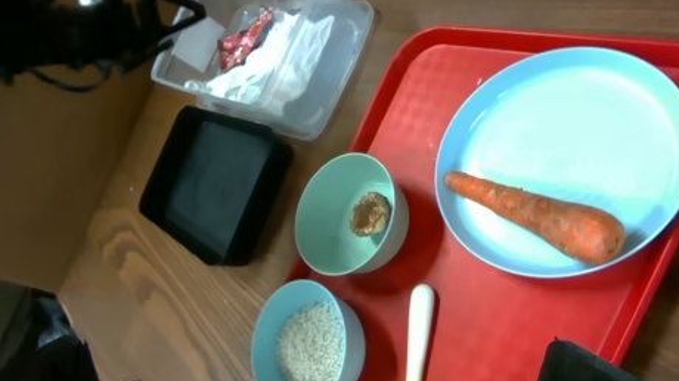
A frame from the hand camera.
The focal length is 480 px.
How far does pixel (633,316) lie from the point of view of this shot?
[a] 30.9 cm
[b] 17.7 cm
Answer: a
Find the distance between pixel (154,98) and the camera.
[a] 92.0 cm
[b] 200.5 cm
[c] 135.8 cm
[d] 62.4 cm
Answer: a
Nearer to camera: pixel (121,80), or pixel (316,92)?
[a] pixel (121,80)
[b] pixel (316,92)
Answer: b
